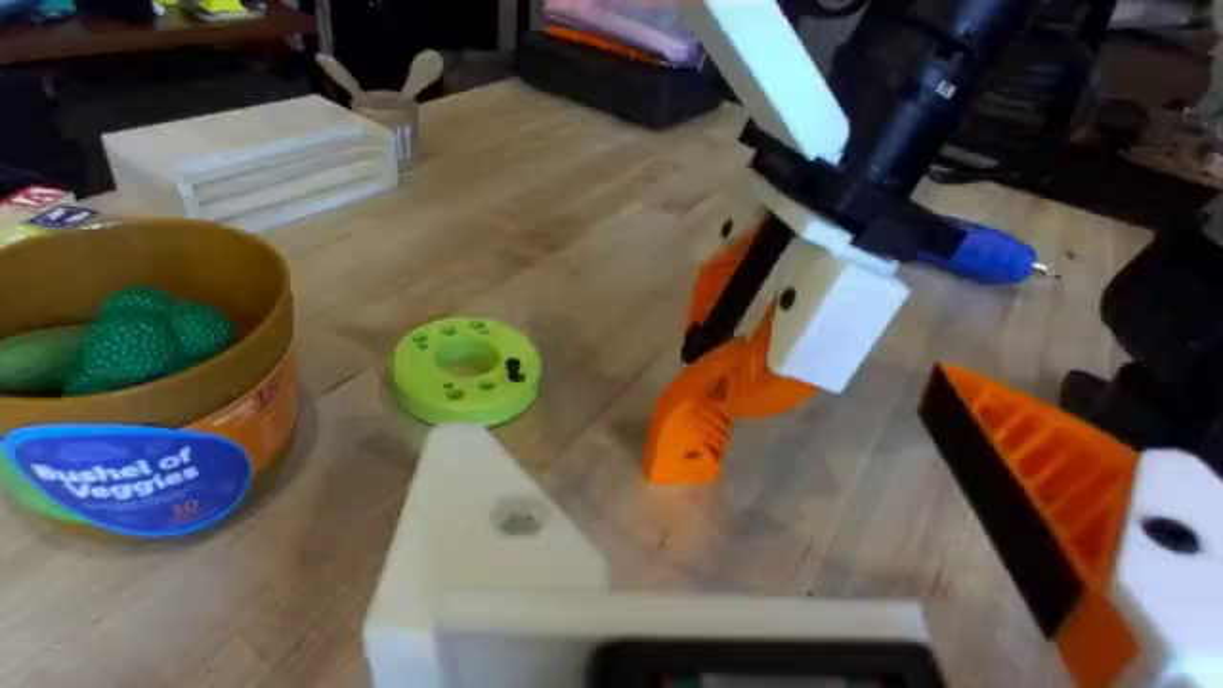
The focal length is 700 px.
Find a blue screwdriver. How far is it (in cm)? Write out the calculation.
Pixel: (996, 258)
Endpoints: (982, 281), (998, 230)
Size in pixels = √((998 - 982)² + (281 - 230)²) = 53 px
Physical size ≈ 4.6 cm
Distance = focal length × physical size / size in pixels = 700 × 4.6 / 53 = 60.8 cm
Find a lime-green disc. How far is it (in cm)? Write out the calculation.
Pixel: (465, 362)
Endpoints: (392, 368), (539, 373)
Size in pixels = √((539 - 392)² + (373 - 368)²) = 147 px
Physical size ≈ 8.5 cm
Distance = focal length × physical size / size in pixels = 700 × 8.5 / 147 = 40.5 cm
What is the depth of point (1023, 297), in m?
0.611
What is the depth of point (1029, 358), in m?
0.530
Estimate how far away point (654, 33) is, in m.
0.819
